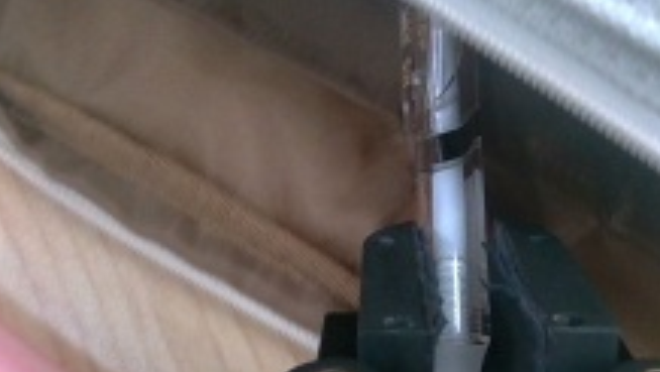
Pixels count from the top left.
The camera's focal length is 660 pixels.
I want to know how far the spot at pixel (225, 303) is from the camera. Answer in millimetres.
140 mm, roughly.
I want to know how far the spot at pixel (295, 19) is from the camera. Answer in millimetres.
150 mm, roughly.
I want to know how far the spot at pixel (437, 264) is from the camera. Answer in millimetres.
95 mm, roughly.
